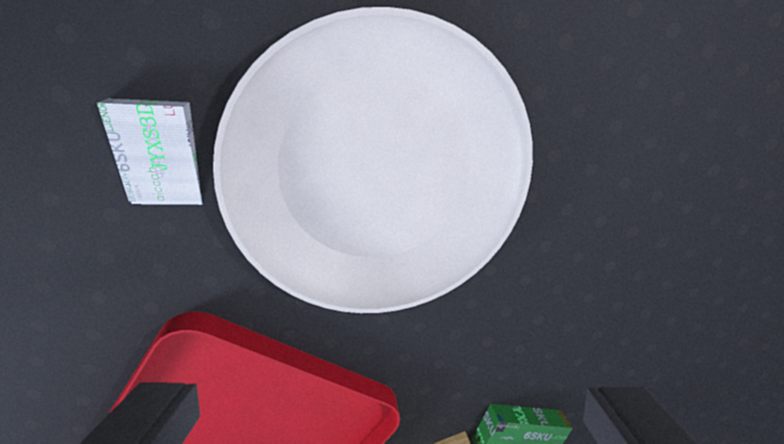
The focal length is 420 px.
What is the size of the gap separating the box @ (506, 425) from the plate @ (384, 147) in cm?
22.3 cm
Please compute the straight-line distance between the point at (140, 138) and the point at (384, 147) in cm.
19.6 cm
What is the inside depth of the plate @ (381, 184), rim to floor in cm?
2.9 cm
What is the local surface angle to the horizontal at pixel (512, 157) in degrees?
38 deg
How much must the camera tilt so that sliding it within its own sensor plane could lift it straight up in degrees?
62 deg
